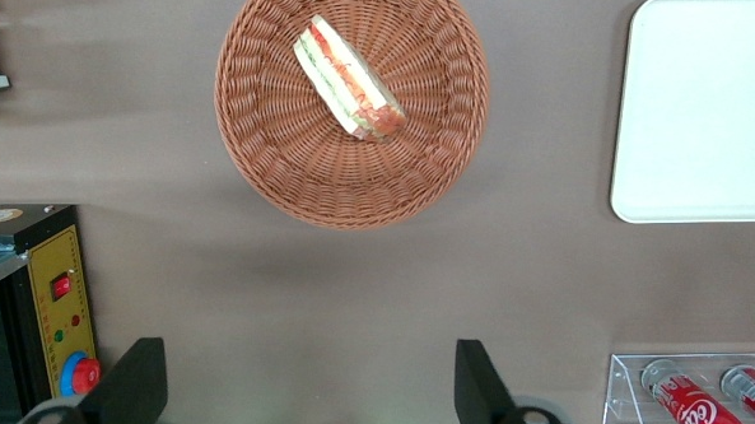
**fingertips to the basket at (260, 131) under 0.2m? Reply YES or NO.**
NO

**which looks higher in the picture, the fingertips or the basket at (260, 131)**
the basket at (260, 131)

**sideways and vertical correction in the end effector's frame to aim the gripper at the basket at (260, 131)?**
left 0.092m, up 0.049m

